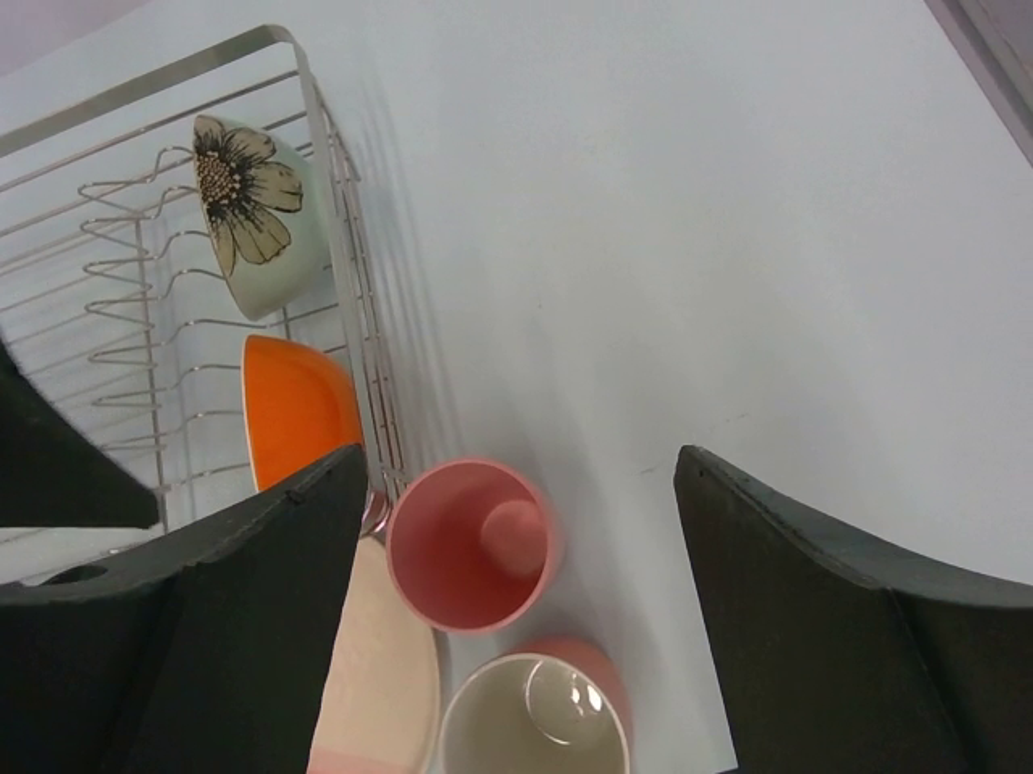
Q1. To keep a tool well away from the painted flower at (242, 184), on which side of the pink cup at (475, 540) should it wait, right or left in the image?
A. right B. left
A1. A. right

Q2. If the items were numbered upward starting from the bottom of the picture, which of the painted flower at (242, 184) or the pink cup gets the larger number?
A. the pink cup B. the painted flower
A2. B. the painted flower

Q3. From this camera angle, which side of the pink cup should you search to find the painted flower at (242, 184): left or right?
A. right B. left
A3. B. left

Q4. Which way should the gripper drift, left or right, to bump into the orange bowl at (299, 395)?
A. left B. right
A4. A. left

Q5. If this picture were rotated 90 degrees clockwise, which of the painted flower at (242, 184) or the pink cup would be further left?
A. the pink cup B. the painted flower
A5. A. the pink cup

